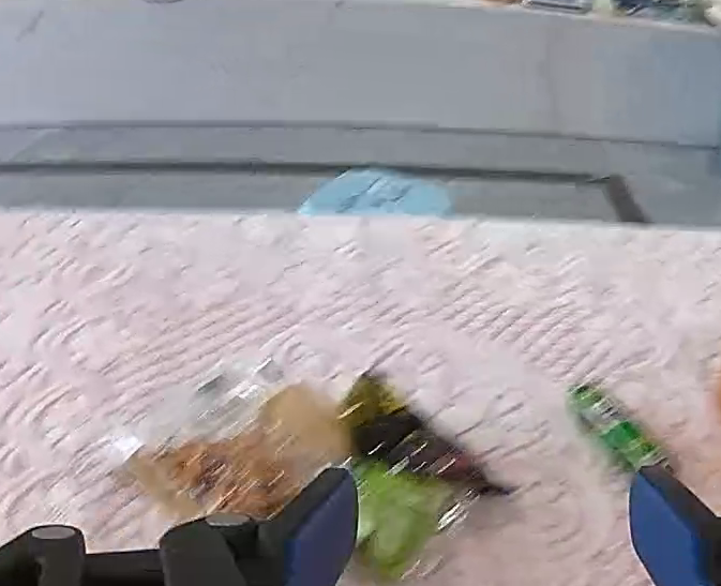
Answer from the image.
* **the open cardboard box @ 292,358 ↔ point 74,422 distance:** not visible
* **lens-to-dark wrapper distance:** 16.2 in
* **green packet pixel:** 399,517
